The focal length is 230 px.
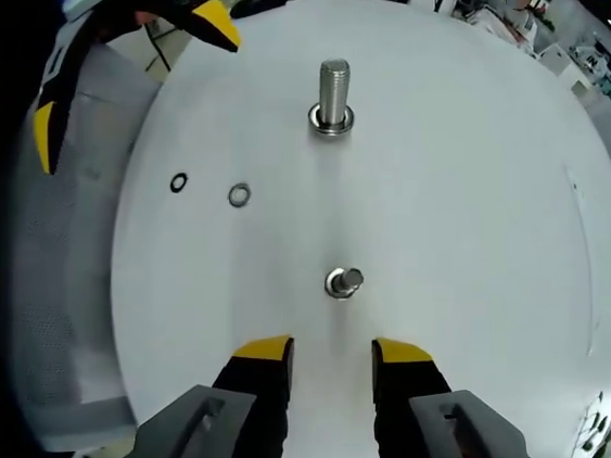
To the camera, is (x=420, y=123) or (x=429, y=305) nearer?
(x=429, y=305)

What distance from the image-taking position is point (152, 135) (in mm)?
200

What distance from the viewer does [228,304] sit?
0.15 m

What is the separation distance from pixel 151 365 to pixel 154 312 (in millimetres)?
49

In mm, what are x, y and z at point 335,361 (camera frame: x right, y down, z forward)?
(18, 86, 130)

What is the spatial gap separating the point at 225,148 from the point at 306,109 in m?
0.08

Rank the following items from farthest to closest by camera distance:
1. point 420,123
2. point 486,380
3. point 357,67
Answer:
point 357,67, point 420,123, point 486,380

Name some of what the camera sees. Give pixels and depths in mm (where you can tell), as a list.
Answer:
- small bolt (344,280)
- pale washer (238,194): 168 mm
- darker washer (178,183): 176 mm
- large bolt (335,96): 136 mm

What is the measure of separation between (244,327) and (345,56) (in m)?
0.29

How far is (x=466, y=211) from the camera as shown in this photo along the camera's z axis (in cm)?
15.2

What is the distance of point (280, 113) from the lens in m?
0.19

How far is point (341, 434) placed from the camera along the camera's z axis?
0.11m

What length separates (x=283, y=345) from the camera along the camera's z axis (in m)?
0.09

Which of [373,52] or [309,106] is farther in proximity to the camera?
[373,52]

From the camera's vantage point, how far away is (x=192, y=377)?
132 mm

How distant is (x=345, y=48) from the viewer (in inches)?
8.63

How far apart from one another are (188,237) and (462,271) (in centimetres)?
20.9

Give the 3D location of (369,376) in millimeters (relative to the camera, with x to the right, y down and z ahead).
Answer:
(41, 97, 125)
